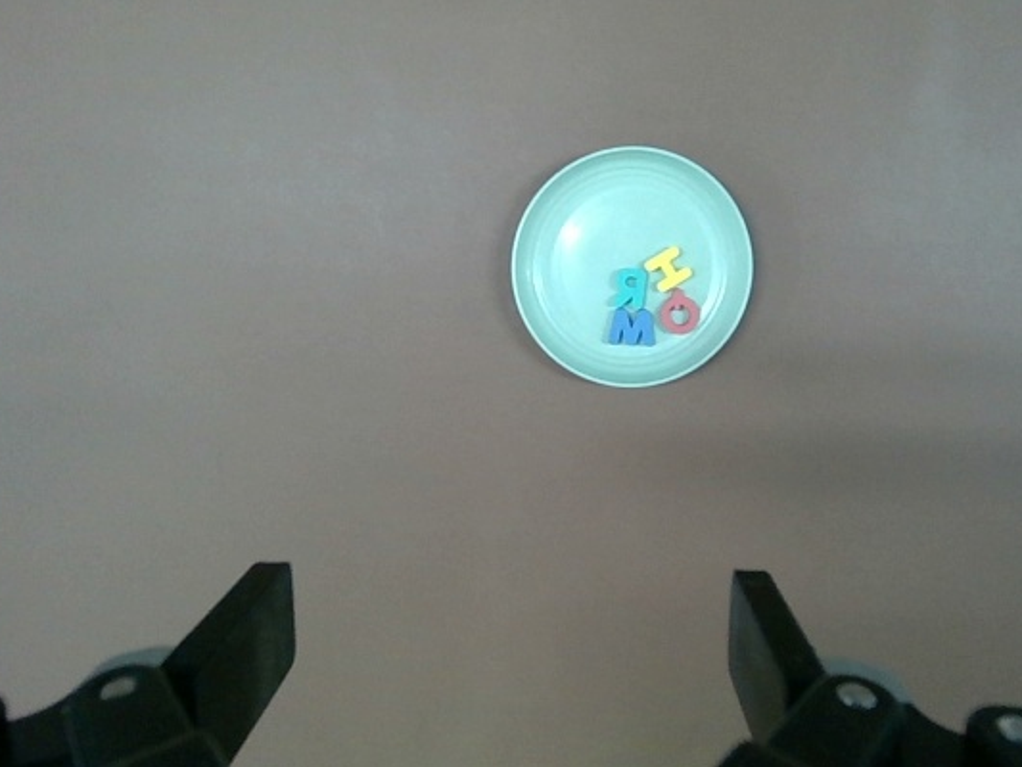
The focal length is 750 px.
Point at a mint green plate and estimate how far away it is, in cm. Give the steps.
Position in the image: (616, 208)
Opposite edges: (512, 266), (752, 266)
Size in the image = 752 - 512 = 240 px
Physical size: about 20.1 cm
Distance = focal length * physical size / size in the image = 750 * 20.1 / 240 = 62.8 cm
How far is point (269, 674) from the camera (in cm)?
13.9
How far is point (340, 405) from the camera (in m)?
0.662
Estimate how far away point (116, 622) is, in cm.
68.7
